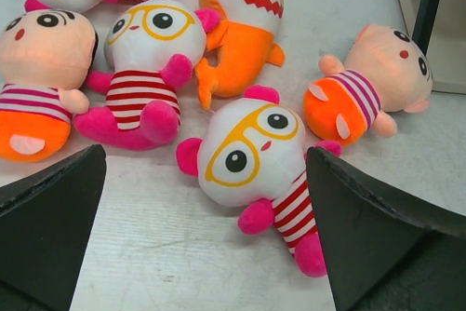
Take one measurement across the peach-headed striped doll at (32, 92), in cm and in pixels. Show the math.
Actual span ≈ 16.0 cm
Edge pixels: (23, 161), (44, 10)
Span in the image = √((44 − 23)² + (161 − 10)²) = 152 px
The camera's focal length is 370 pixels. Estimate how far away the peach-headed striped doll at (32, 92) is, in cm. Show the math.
Distance from the camera = focal length × actual span / span in the image = 370 × 16.0 / 152 = 38.9 cm
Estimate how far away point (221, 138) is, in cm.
36.2
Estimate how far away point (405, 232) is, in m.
0.070
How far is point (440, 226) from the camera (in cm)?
7.0
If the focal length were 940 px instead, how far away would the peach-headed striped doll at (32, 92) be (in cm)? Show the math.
Distance from the camera = focal length × actual span / span in the image = 940 × 16.0 / 152 = 98.9 cm
